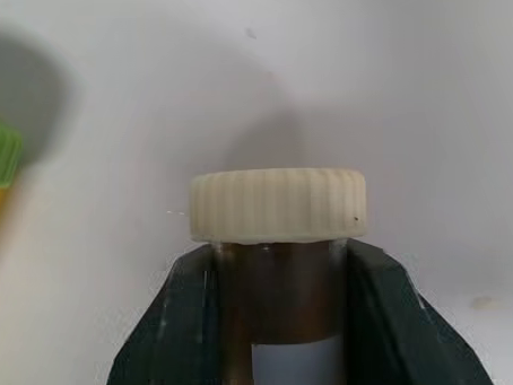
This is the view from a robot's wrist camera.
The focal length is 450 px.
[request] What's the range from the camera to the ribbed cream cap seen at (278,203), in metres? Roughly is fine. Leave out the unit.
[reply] 0.08
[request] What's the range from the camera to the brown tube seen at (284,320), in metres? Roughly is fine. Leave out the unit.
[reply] 0.08
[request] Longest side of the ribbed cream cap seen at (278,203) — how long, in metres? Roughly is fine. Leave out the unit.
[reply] 0.03
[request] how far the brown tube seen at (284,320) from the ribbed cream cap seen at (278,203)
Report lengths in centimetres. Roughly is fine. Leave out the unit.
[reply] 2
